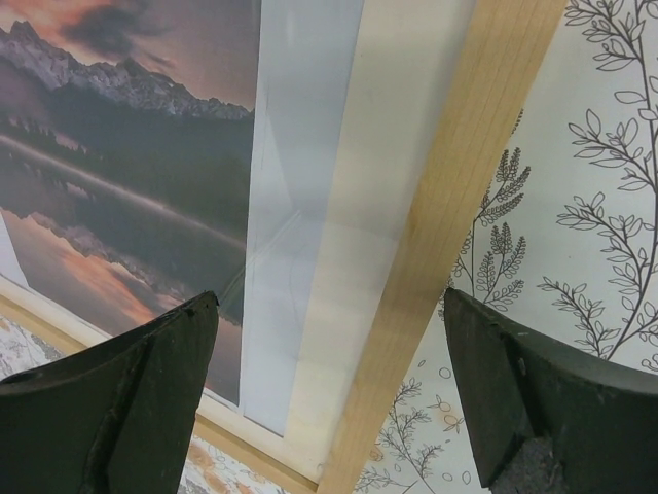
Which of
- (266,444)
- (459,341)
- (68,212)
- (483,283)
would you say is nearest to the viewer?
(459,341)

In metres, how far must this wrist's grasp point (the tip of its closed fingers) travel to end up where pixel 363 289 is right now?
0.038

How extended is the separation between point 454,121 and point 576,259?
0.209ft

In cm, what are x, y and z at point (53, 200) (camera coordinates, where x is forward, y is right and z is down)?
(24.1, -17.0, -2.9)

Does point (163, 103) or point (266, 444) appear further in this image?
point (266, 444)

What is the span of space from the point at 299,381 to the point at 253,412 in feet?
0.204

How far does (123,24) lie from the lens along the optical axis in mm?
163

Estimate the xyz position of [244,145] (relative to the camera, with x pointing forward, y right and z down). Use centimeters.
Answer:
(16.5, -3.7, -4.2)

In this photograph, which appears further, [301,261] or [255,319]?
[255,319]

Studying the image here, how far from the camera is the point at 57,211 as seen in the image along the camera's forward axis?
9.66 inches

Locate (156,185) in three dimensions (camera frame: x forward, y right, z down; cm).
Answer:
(19.7, -8.7, -3.1)

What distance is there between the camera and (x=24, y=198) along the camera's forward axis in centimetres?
25.5

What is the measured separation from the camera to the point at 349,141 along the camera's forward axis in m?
0.151

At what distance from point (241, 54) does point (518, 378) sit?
13.9 centimetres

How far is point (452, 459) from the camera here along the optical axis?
0.214 metres

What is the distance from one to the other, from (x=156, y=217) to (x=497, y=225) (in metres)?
0.164

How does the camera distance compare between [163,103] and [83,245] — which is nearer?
[163,103]

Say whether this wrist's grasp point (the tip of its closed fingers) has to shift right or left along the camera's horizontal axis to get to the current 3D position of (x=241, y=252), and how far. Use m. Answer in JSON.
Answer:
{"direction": "left", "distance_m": 0.044}

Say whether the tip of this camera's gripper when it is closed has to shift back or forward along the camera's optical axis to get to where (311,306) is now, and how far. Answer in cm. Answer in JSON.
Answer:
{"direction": "forward", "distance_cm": 5.4}

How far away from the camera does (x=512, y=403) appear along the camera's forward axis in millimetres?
92

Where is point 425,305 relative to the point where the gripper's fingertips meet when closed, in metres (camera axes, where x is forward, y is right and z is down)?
(0.017, 0.039, 0.004)

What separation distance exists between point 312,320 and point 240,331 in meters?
0.051

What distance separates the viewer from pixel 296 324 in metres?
0.214

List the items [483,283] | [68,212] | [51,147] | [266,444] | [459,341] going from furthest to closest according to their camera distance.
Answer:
[266,444] > [68,212] > [51,147] > [483,283] > [459,341]

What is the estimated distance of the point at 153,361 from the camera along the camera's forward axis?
0.095m

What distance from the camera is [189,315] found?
4.70 inches

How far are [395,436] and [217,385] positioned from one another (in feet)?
0.407
